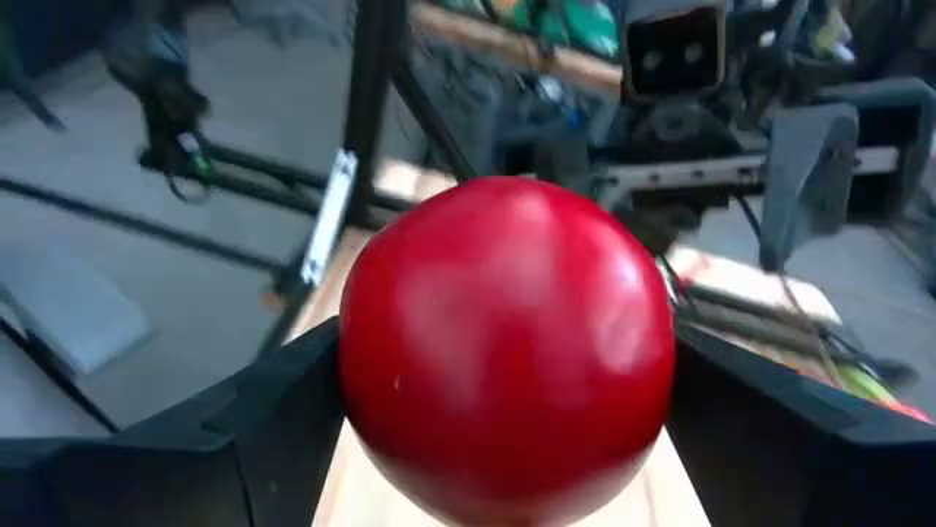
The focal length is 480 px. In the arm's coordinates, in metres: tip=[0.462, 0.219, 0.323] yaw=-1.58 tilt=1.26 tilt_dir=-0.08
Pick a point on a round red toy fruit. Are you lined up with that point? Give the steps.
Round red toy fruit: at (508, 343)
Going straight down, the gripper lands at: (511, 340)
Offset right in the picture: about -0.010 m
Offset up in the picture: about -0.025 m
Picture right, in the arm's axes = (cos(yaw), sin(yaw)) = (cos(-1.58), sin(-1.58)) = (-0.009, -1.000)
Picture up, in the arm's axes = (-sin(yaw), cos(yaw)) = (1.000, -0.009)
Move = offset right * picture right + offset up * picture up = -0.010 * (-0.009, -1.000) + (-0.025) * (1.000, -0.009) = (-0.025, 0.010) m
Goal = tip + move = (0.462, 0.219) + (-0.025, 0.010) = (0.437, 0.229) m
Length of the move = sqrt((-0.025)^2 + 0.010^2) = 0.027 m
Lined up (within 0.02 m)? 0.027 >= 0.02, so no
